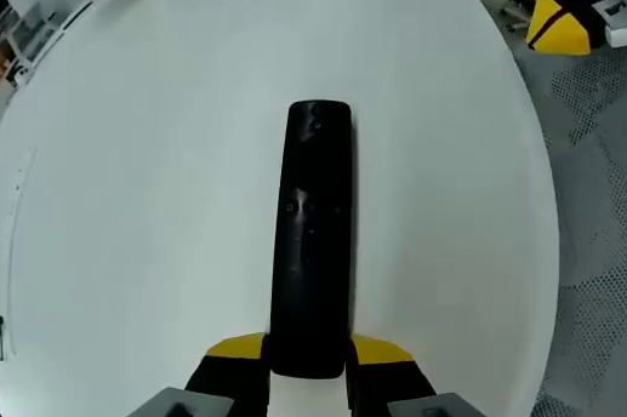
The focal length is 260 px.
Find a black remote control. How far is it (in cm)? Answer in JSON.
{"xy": [308, 337], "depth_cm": 10.4}
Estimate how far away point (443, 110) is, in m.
0.154
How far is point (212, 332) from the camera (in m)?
0.126
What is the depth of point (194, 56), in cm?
18.2
